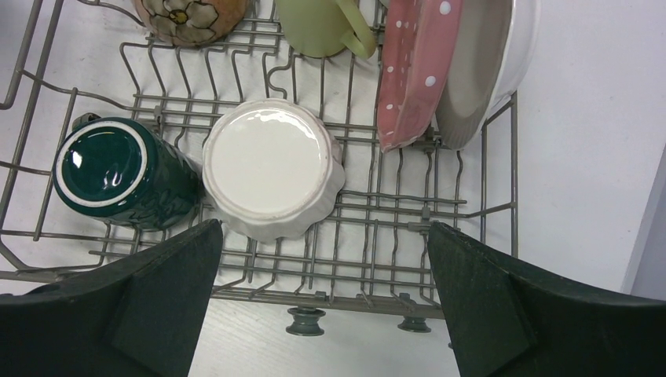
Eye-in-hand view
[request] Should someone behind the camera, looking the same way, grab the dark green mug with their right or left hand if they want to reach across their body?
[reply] Right.
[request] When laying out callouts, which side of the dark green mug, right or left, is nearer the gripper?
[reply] Right.
